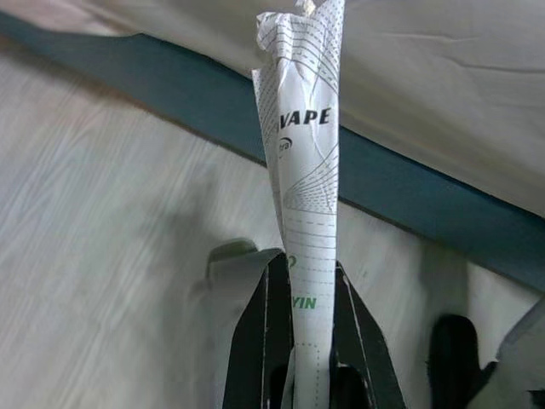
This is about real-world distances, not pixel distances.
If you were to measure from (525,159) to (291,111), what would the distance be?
0.797 feet

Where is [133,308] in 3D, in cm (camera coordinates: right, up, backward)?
(-18.3, -13.5, -44.2)

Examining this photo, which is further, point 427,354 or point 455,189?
point 427,354

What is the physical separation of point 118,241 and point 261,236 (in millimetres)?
190

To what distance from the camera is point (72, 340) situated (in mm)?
425

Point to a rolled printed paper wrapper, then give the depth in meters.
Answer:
(307, 170), 0.069 meters

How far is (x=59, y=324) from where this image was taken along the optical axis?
1.396 feet

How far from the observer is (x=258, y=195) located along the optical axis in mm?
496

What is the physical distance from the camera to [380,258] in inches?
20.77

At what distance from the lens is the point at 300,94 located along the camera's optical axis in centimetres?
7.0

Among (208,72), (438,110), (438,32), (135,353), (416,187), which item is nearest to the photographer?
(438,32)

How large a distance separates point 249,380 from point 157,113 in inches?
19.14

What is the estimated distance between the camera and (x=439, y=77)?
0.197 meters

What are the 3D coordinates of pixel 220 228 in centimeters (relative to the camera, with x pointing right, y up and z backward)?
(-7.7, -3.5, -47.8)

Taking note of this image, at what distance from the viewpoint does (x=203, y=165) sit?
49.3 centimetres

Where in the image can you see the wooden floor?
(102, 221)

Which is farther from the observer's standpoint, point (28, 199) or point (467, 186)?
point (28, 199)

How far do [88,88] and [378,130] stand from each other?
1.348 ft

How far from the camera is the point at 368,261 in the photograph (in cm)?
52.3
